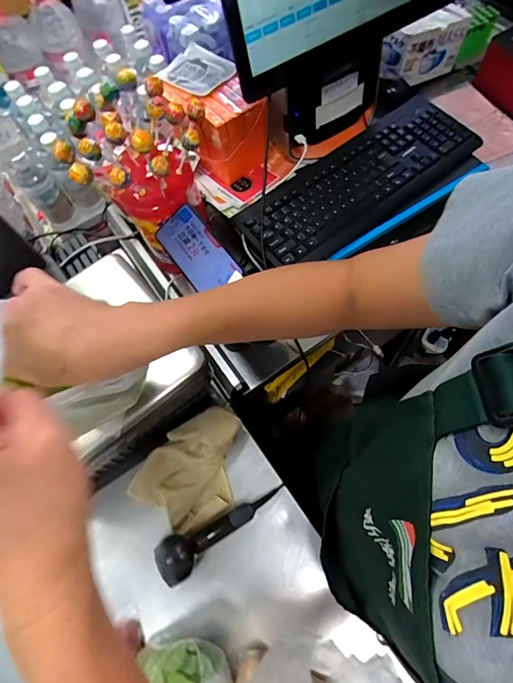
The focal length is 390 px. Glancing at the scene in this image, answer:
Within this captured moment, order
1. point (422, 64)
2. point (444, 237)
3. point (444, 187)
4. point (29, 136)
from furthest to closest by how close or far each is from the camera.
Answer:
point (422, 64) > point (29, 136) > point (444, 187) > point (444, 237)

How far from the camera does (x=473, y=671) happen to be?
184 millimetres

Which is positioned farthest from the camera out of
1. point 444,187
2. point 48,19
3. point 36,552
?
point 48,19

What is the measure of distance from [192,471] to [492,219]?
54.7cm

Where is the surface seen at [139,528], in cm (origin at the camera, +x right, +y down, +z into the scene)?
(-18.9, 30.4, 65.0)

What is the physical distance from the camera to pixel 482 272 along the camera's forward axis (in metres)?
0.24

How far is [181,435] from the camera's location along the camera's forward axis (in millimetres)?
642

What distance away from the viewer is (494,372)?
7.96 inches

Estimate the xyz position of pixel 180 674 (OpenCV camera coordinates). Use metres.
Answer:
(-0.091, 0.398, 0.478)

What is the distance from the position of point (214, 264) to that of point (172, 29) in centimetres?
67.5

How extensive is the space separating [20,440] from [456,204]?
11.93 inches

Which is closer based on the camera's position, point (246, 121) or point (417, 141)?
point (246, 121)

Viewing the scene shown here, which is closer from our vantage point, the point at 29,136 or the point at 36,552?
the point at 36,552

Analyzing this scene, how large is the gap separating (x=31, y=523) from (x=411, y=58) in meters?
1.13

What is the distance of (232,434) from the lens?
2.068 feet

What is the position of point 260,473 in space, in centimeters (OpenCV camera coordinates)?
(0.7, 21.6, 64.8)

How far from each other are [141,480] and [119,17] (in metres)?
2.64

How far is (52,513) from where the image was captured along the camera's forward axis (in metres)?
0.18

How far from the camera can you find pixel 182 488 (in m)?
0.61

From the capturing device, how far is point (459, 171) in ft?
2.32

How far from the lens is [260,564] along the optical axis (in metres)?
0.61

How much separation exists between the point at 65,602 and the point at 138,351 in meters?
0.16

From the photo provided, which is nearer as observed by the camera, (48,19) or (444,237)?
(444,237)
